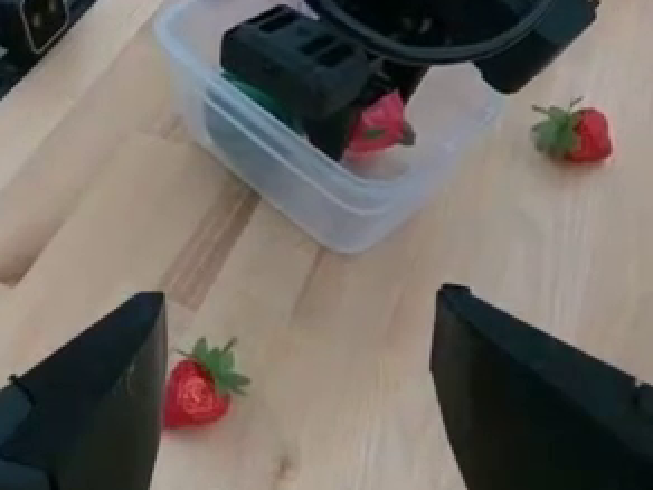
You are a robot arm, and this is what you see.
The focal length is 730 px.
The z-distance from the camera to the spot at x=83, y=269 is 375 millimeters.
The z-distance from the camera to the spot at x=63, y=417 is 65 millimeters.
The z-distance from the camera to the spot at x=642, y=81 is 522 millimeters.
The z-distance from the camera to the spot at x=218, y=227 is 403 millimeters.
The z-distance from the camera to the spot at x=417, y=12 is 312 millimeters.
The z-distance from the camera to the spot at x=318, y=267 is 398 millimeters.
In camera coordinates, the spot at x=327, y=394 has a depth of 358 millimeters.
